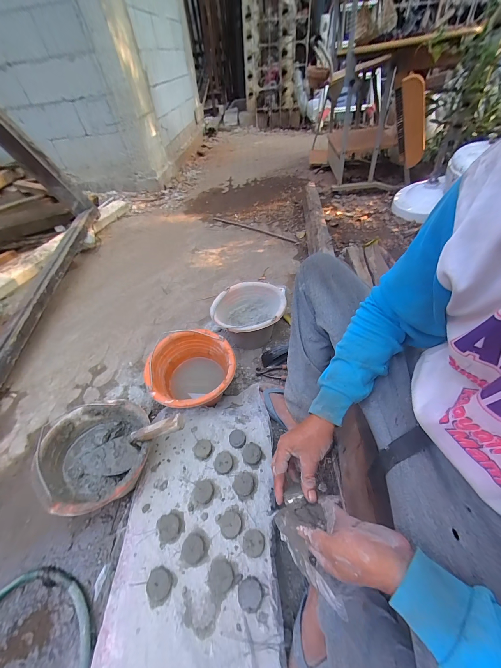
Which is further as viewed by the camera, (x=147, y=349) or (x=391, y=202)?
(x=391, y=202)

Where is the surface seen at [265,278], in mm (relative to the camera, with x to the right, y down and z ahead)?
(76, -271, 1244)

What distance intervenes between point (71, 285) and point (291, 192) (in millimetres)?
1542

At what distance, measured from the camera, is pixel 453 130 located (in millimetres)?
1384

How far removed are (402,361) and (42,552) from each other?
0.881 m

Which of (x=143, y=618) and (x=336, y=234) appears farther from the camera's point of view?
(x=336, y=234)

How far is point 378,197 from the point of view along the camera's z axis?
1635 millimetres

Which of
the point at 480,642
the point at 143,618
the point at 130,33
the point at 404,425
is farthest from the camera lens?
the point at 130,33

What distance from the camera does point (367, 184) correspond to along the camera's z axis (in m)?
1.682

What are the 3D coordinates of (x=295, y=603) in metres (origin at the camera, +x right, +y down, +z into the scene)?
(0.088, 0.534, 0.502)

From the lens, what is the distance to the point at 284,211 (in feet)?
5.506

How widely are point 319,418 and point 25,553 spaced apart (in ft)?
2.460

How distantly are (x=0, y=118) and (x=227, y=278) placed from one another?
1.351m

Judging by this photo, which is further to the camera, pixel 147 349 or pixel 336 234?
pixel 336 234

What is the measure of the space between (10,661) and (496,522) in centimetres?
85.2

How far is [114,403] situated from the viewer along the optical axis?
0.649m

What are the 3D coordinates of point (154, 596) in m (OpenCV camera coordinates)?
(-0.177, 0.480, 0.464)

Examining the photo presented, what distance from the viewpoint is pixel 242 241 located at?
1.492 m

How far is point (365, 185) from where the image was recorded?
66.47 inches

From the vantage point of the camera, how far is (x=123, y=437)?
65.1 centimetres

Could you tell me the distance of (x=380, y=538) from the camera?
27.6 centimetres

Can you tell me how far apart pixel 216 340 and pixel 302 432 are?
0.436m

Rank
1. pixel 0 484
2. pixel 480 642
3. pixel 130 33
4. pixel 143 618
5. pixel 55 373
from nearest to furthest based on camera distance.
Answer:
pixel 480 642
pixel 143 618
pixel 0 484
pixel 55 373
pixel 130 33
